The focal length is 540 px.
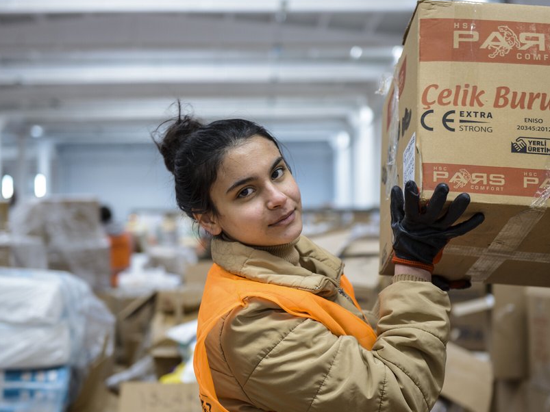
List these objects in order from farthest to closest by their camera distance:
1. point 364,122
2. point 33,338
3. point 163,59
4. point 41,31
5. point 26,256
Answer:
1. point 364,122
2. point 163,59
3. point 41,31
4. point 26,256
5. point 33,338

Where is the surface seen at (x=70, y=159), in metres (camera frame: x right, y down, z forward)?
(-7.12, -1.63, 18.89)

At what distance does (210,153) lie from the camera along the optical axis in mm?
1179

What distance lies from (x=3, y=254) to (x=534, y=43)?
3.26 meters

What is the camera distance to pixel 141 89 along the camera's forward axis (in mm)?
10834

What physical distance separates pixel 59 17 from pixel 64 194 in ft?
40.3

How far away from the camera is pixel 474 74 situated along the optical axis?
1.03 m

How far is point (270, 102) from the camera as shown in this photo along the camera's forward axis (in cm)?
1321

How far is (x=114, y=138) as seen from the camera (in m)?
17.6

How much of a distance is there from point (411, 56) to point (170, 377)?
2020mm

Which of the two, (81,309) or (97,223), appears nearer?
(81,309)

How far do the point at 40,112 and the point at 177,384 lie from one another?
1304cm

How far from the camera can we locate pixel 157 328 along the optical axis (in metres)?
3.15

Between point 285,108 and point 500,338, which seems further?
point 285,108

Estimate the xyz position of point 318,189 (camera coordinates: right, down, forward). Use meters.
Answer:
(1.51, -0.59, 18.92)

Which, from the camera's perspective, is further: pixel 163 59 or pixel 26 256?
pixel 163 59

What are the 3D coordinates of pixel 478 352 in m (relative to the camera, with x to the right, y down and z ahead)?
(1.30, 0.94, 3.45)

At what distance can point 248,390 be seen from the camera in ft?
3.26

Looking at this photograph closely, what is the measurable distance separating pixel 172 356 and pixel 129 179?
55.1 feet

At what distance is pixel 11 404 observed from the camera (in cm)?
231

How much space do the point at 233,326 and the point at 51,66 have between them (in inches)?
383

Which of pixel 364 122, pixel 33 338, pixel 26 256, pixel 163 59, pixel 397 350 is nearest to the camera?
pixel 397 350

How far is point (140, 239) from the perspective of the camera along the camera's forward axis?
9.02 metres
